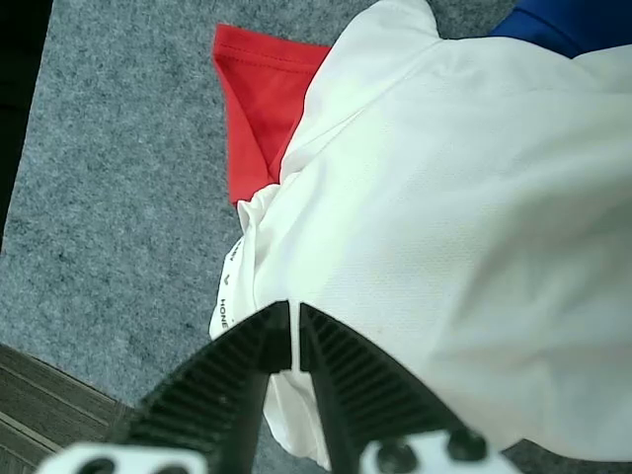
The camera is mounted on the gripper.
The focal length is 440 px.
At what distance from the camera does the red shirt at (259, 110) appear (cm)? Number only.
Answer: 25.7
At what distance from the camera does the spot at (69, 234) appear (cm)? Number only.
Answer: 31.1
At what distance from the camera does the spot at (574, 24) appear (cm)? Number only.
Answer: 19.8
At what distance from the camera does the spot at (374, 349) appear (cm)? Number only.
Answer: 10.6
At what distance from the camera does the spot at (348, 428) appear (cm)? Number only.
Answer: 8.5
